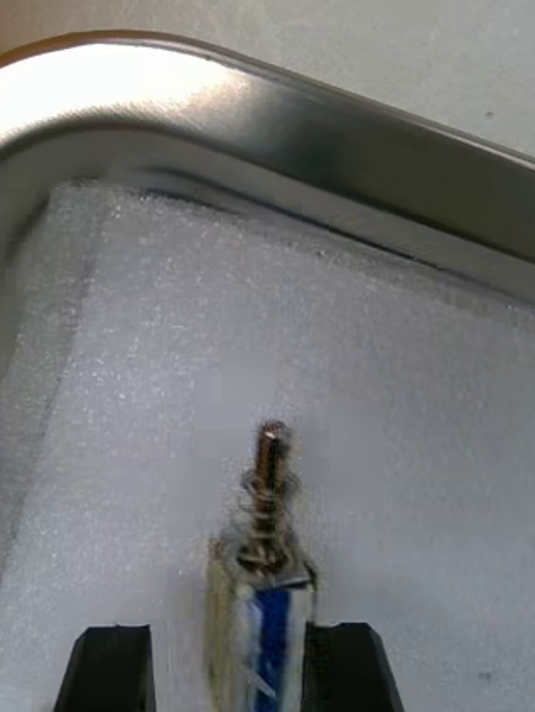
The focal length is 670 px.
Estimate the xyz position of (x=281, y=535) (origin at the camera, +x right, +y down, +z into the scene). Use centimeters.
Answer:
(0.2, 3.2, 12.1)

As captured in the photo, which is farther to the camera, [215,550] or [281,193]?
[215,550]

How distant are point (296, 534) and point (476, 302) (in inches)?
2.08

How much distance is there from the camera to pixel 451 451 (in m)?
0.122

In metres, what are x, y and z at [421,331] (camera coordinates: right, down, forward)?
(0.026, -0.004, 0.115)

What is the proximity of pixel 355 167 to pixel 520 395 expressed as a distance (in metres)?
0.059

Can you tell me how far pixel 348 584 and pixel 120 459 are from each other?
0.161ft

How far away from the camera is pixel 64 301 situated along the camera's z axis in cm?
11.2

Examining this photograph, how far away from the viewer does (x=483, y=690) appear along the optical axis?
0.444ft

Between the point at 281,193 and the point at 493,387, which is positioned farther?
the point at 493,387

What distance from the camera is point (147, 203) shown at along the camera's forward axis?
0.108m

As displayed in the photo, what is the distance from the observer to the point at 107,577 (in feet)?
0.413

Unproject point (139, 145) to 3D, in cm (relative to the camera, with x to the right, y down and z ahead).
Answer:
(-1.6, -2.7, 8.3)

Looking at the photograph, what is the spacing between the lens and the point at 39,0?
0.103 meters

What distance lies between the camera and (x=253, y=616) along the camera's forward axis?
0.371 ft

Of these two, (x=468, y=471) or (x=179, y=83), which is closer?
(x=179, y=83)

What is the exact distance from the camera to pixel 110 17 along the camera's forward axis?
104 mm

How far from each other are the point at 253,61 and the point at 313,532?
0.083 meters

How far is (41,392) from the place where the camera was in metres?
0.116

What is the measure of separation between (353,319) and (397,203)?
0.035 metres

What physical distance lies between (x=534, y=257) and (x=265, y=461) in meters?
0.058
